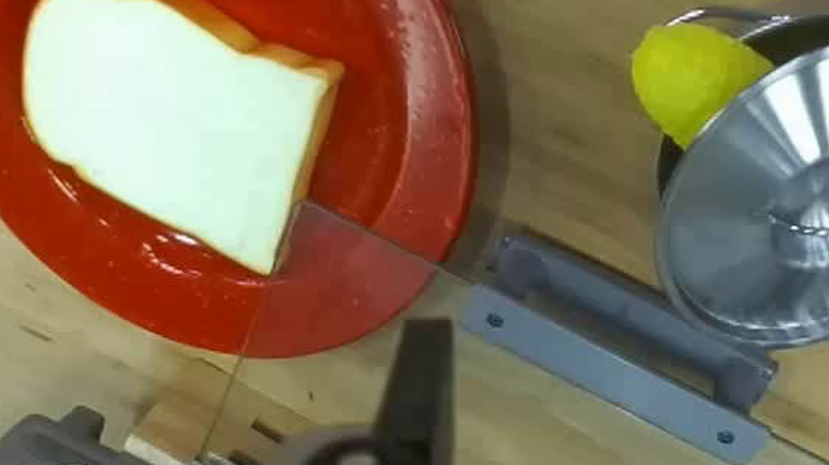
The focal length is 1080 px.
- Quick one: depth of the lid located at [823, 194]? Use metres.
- I'd say 0.354m.
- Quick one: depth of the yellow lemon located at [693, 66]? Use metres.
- I'd say 0.329m.
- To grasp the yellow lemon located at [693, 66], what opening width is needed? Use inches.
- About 1.3in, judging by the image.
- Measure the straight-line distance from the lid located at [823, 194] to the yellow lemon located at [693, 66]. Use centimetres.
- About 6.5cm.
